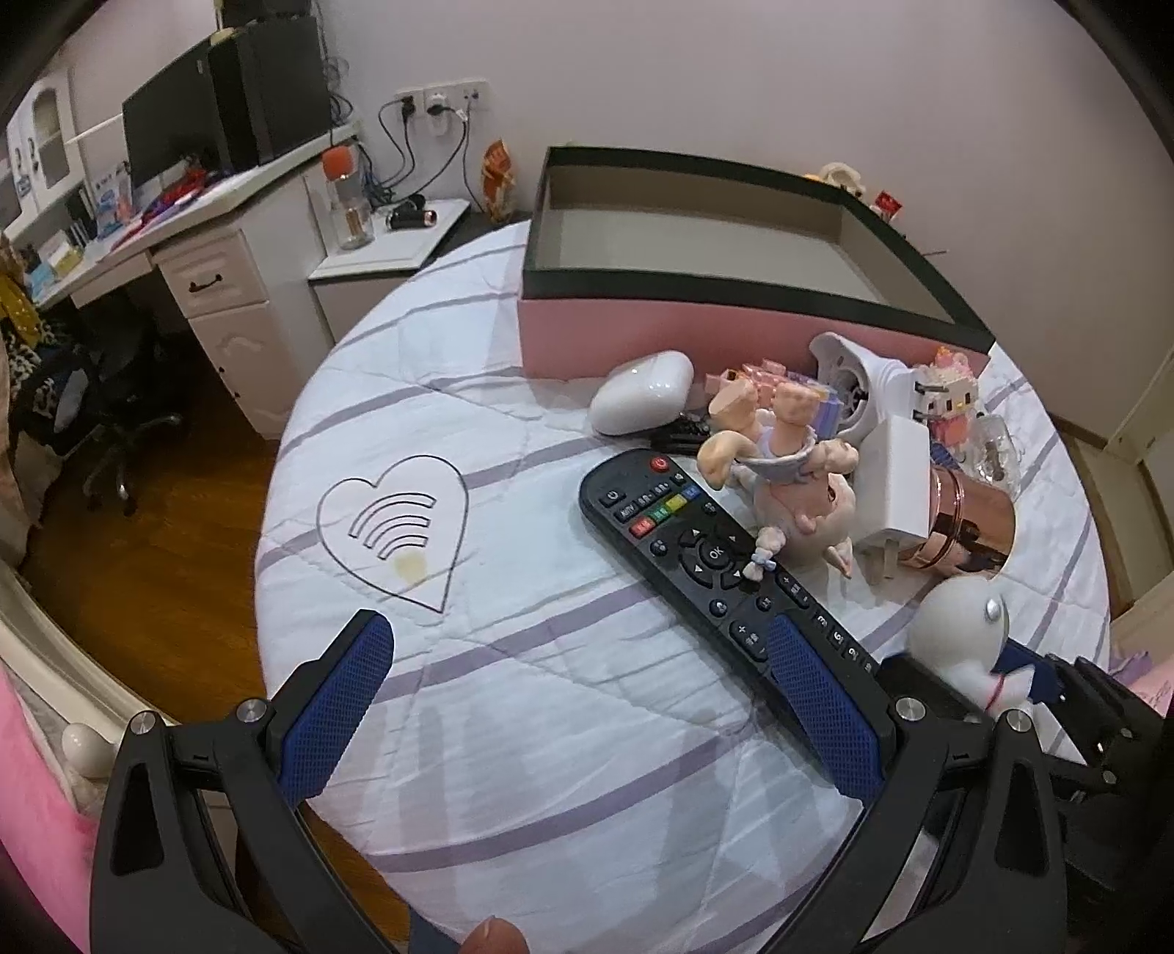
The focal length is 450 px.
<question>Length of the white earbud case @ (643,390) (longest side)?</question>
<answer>0.046 m.</answer>
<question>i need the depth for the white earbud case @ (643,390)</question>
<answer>0.178 m.</answer>
